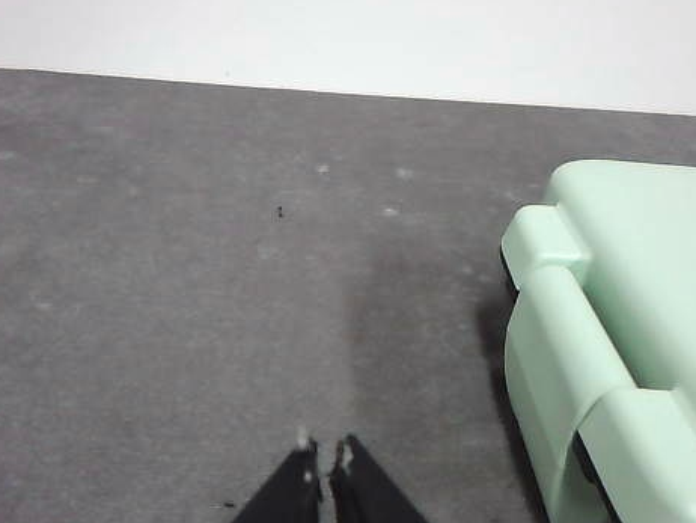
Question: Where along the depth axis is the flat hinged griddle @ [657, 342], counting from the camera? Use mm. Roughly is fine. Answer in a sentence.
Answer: That's 222 millimeters.

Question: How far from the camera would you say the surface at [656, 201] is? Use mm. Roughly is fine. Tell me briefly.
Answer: Maybe 302 millimeters.

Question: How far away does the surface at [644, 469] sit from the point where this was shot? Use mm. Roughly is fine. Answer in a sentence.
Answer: The camera is 183 millimeters from the surface at [644, 469].

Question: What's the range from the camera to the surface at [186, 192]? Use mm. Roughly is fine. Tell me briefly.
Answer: Estimated at 471 millimeters.

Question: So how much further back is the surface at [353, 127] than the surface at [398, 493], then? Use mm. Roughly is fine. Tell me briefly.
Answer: 514 millimeters.

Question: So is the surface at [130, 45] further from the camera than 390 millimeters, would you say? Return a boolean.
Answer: True

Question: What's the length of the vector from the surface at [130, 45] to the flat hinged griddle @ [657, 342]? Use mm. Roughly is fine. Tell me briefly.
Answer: approx 588 millimeters

